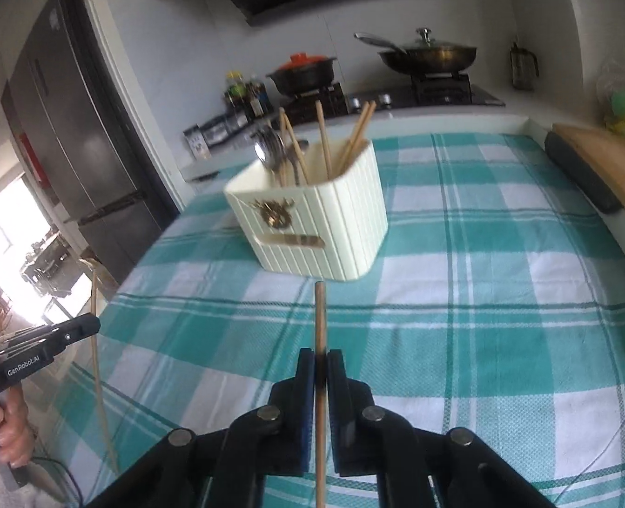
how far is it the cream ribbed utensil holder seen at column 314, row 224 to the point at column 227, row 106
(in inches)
Approximately 43 inches.
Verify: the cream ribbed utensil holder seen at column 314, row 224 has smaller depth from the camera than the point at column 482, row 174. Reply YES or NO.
YES.
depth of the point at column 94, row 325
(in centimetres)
Approximately 21 centimetres.
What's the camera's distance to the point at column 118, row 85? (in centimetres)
Approximately 61 centimetres.
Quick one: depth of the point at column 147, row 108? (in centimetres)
Approximately 72 centimetres.
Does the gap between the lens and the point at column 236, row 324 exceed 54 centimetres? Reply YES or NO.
NO.
